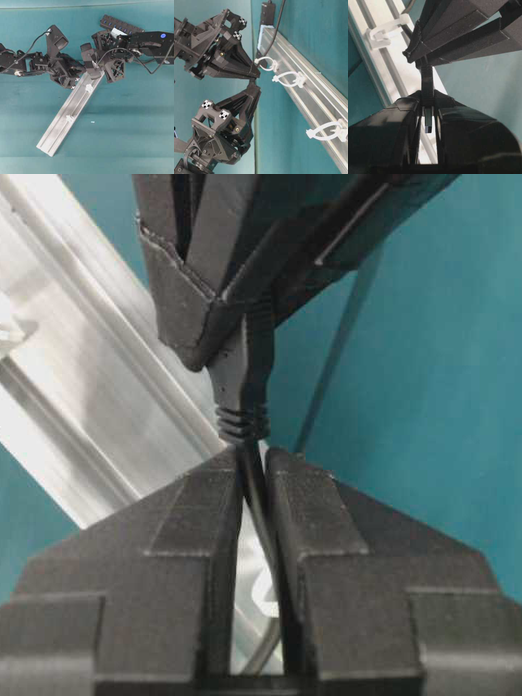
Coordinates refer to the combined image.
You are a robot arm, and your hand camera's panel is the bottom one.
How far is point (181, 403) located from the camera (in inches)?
8.61

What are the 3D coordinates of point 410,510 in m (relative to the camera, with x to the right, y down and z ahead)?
(0.058, 0.029, 0.275)

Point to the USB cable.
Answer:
(254, 484)

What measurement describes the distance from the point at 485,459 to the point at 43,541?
0.559ft

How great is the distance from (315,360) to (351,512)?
0.514ft

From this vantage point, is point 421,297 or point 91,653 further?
point 421,297

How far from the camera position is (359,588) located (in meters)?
0.077

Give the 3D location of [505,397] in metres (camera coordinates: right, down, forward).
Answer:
(0.097, -0.015, 0.281)

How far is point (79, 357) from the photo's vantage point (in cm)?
20.9

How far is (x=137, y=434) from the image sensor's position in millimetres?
218

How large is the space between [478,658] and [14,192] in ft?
0.584

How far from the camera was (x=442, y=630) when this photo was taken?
71 mm

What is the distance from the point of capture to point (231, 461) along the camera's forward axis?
139 mm

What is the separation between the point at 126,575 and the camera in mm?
78

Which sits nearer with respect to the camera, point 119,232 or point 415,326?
point 119,232

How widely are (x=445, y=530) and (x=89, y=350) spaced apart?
15.6 cm

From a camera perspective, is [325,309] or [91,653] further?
[325,309]

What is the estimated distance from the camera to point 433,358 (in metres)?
0.268
